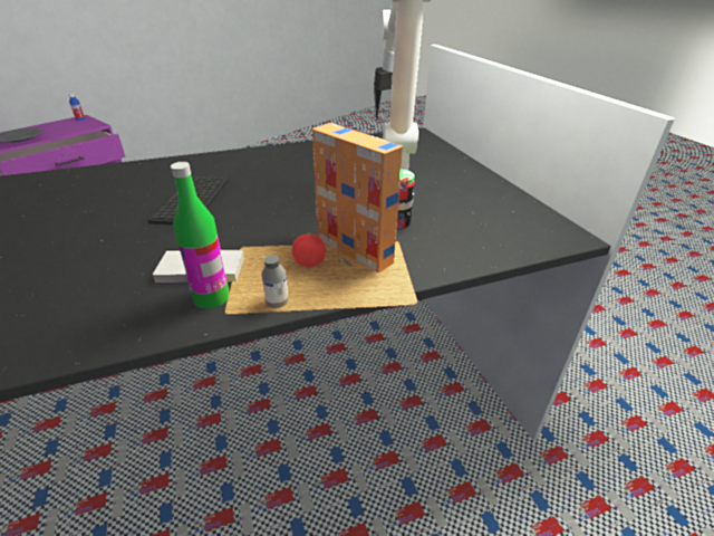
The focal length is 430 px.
**Question:** Answer this for the image: the box at (x=357, y=193) closer to the camera than pixel (x=556, y=108)? True or false?
**Answer:** true

**Question:** From this vantage point, how far off is pixel (x=318, y=183)? (in cm)
**Answer:** 103.5 cm

**Question:** Taking depth into account, what's the distance between the box at (x=357, y=193) and the bottle at (x=275, y=283)? (in cm)
**Answer:** 26.8 cm

